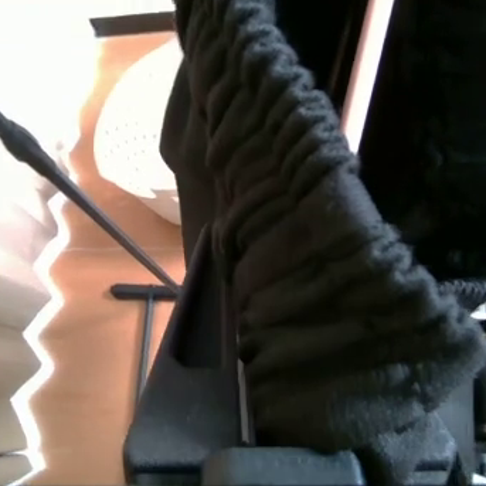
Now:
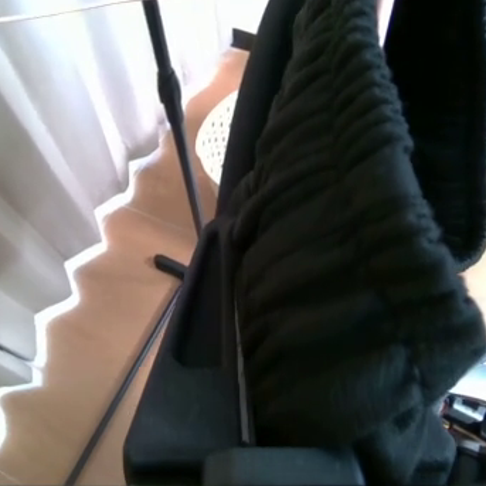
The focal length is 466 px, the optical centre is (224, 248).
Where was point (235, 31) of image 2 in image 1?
[95, 21]
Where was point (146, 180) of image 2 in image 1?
[69, 214]
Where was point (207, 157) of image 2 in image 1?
[118, 166]
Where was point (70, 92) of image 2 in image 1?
out of view
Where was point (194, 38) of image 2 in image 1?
[54, 48]
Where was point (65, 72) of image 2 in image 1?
out of view
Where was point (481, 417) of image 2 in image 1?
out of view
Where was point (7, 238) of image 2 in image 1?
out of view
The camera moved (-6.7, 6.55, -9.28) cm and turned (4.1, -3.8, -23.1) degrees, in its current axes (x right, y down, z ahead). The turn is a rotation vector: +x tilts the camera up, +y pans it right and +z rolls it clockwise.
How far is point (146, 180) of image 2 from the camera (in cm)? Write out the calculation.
Match in image 1: (69, 214)
Lens distortion: small
Without the rotation = (69, 214) rotated by (-4.1, 3.8, 23.1) degrees = (121, 196)
Shift in x = 121 - 146 = -25 px
Pixels from centre = 121 - 224 = -103 px
Depth = (focal length · move right - pixels from centre · move ahead) / shift = (466 · (-6.7) - (-103) · (-9.28)) / (-25) = (-3122.2 - 955.84) / (-25) = -4078.04 / (-25) = 163.1 cm
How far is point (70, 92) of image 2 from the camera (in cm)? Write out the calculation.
Match in image 1: out of view, so can't triangulate
Depth by eye ≈ 113.7 cm
